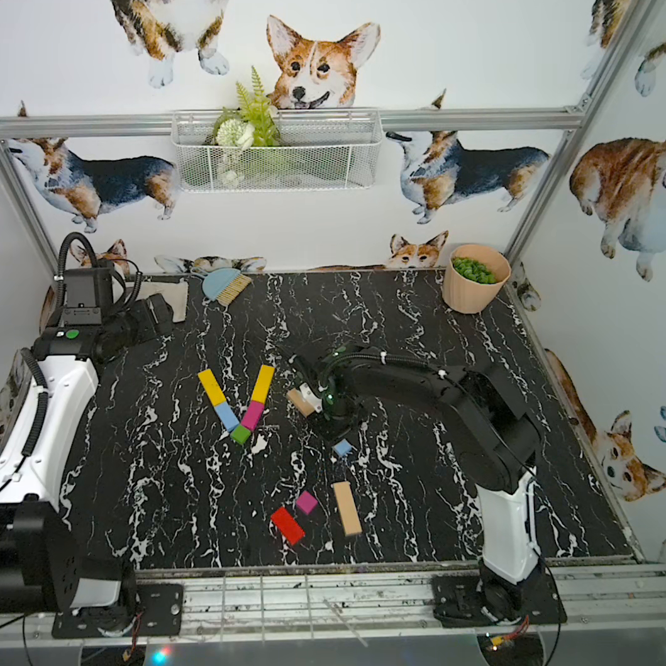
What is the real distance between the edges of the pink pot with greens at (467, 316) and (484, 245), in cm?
17.3
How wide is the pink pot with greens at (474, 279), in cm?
13.1
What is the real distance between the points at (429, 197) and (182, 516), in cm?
88.8
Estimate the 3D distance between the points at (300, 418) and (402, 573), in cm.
32.7
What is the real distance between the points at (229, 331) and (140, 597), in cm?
56.3
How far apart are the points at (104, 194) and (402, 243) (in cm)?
74.7
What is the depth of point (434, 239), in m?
1.221
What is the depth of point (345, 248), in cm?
123.6
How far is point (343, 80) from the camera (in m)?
0.907
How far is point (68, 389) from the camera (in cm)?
51.8
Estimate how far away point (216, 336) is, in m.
1.120
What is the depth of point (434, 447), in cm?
93.6
